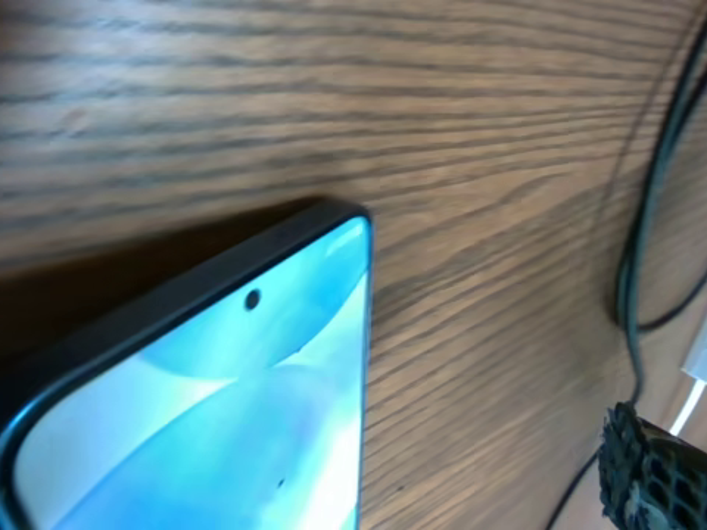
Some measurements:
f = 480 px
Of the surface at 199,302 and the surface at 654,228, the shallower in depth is the surface at 199,302.
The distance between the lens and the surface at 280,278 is 84 mm.
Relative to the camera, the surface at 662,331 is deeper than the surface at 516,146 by 175 mm.
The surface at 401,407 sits 155 mm from the camera.
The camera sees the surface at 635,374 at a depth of 310 mm.
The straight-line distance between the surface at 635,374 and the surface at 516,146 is 253 mm.
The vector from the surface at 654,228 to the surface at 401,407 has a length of 158 mm.
